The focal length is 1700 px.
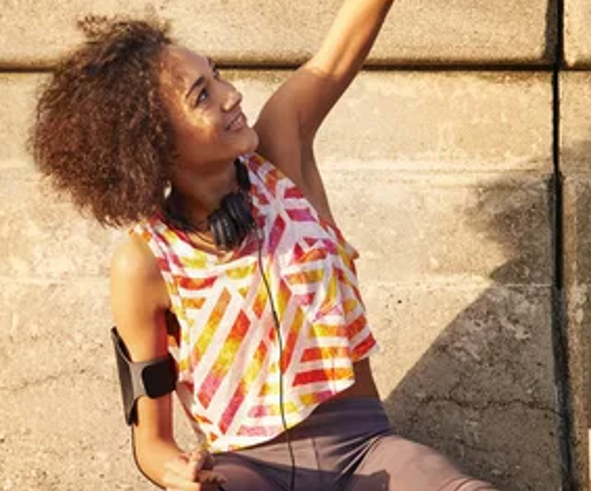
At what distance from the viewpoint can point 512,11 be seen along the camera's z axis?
16.6ft

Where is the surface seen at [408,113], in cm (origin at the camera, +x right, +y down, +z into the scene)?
(34, -40, 512)

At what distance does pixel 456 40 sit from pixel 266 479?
5.55 feet

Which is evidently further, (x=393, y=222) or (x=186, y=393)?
(x=393, y=222)

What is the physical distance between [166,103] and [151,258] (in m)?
0.37

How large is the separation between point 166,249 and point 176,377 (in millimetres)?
308

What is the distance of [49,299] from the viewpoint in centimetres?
497

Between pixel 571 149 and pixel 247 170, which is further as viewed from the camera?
pixel 571 149

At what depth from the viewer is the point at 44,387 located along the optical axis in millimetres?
4869

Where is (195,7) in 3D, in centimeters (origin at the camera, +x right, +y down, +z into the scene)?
(-30, -72, 515)

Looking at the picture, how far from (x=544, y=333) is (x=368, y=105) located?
886mm

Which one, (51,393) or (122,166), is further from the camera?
(51,393)

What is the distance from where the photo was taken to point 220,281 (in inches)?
159

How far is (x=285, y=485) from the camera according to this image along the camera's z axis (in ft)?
13.0

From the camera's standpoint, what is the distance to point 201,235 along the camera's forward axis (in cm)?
409

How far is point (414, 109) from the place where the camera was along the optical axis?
5.11 m

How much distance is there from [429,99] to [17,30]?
1267 millimetres

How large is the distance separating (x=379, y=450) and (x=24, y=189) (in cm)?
164

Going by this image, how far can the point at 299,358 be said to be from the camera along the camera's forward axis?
4.03 meters

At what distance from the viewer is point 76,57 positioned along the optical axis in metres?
4.11

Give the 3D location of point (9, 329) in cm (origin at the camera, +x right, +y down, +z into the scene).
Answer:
(-82, 24, 494)
